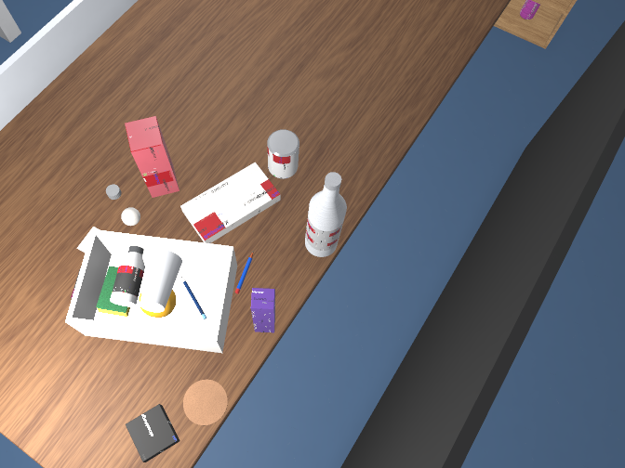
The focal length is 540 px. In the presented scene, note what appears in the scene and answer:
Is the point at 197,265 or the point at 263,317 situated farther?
the point at 197,265

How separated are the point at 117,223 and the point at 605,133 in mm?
1018

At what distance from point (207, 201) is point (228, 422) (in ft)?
2.933

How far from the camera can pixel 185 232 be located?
1254 mm

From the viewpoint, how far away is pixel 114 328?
3.402ft

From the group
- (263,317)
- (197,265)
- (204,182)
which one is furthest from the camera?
(204,182)

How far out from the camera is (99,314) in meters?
1.163

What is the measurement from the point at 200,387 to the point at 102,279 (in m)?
0.326

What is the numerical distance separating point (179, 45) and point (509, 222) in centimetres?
100.6

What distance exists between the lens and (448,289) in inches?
73.50

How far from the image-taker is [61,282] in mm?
1188

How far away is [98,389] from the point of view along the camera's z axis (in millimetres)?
1104

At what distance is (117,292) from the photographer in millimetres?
1054

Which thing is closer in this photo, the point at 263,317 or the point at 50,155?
the point at 263,317

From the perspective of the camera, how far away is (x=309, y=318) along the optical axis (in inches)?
77.12

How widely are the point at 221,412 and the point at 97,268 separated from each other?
0.404 m

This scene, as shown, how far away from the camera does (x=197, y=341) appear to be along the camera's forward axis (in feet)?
3.478

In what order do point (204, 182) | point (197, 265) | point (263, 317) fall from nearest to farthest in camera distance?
point (263, 317) → point (197, 265) → point (204, 182)

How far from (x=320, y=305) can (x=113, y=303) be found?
99.5 cm

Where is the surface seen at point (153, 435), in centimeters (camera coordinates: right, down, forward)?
(-31.1, 39.7, 104.8)

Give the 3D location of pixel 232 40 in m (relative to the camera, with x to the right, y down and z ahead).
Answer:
(-0.220, -0.536, 1.488)

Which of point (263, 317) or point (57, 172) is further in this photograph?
point (57, 172)

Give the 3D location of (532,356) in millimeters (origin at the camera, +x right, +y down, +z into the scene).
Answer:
(777, 433, 1955)
